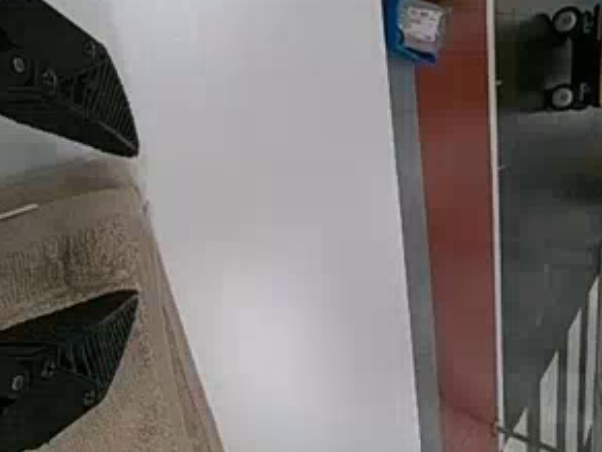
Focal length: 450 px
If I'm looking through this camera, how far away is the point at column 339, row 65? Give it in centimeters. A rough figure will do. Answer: 33 cm, roughly.
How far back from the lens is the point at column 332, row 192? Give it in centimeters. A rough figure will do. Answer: The depth is 34 cm.
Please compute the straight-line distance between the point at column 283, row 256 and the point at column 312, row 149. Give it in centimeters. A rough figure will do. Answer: 8 cm or so.
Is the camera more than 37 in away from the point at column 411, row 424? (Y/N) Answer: N
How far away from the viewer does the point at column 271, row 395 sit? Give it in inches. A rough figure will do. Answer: The depth is 12 in.
